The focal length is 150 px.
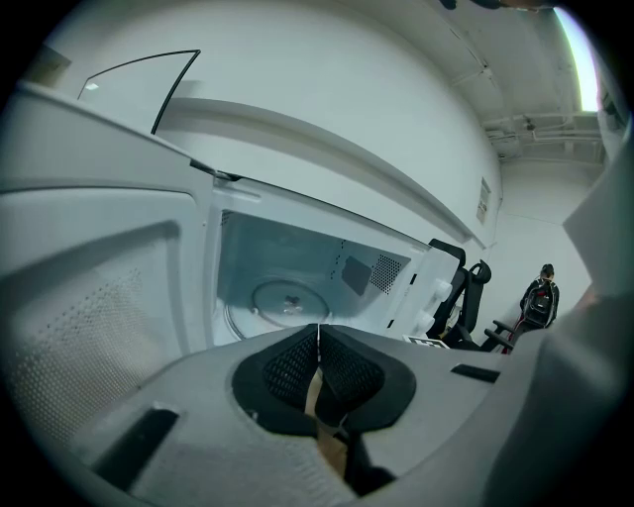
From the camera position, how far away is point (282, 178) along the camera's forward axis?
0.127 metres

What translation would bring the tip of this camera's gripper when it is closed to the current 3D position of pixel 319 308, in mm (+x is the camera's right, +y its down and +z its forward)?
(-1, 81, 226)

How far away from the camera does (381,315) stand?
264mm

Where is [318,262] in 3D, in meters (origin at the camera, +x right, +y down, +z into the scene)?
(0.006, 0.037, 0.458)

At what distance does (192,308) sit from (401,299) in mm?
314

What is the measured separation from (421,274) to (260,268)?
0.387 m

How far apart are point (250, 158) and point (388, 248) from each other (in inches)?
7.83

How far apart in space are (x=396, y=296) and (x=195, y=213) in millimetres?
303

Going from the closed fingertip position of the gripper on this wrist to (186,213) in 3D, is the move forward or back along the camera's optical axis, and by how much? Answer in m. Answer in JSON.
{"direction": "back", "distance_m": 0.034}

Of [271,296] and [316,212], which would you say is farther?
[271,296]

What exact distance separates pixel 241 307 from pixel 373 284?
0.886ft

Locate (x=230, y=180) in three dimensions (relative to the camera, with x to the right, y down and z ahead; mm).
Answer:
(-77, -63, 115)

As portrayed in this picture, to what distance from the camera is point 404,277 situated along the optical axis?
238 millimetres

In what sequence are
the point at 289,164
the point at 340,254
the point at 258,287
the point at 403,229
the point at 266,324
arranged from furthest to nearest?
the point at 340,254
the point at 258,287
the point at 266,324
the point at 403,229
the point at 289,164

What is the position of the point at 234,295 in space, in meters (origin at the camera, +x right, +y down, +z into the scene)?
(-0.167, 0.090, 0.274)

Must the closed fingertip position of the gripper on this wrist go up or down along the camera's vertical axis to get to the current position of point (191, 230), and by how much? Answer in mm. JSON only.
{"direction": "up", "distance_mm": 68}

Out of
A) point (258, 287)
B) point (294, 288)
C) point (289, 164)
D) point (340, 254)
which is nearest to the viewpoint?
point (289, 164)

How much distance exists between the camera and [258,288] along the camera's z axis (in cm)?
33.5

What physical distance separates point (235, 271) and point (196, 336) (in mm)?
256

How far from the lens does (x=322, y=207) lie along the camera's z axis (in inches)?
5.94

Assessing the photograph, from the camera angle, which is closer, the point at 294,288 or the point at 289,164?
the point at 289,164

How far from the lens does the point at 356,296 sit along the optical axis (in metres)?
0.344

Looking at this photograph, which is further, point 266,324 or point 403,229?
point 266,324

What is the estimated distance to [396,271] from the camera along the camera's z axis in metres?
0.255

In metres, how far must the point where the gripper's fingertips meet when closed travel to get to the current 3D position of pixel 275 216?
0.103

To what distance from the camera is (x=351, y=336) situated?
8.4cm

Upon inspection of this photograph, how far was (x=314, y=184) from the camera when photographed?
0.138 m
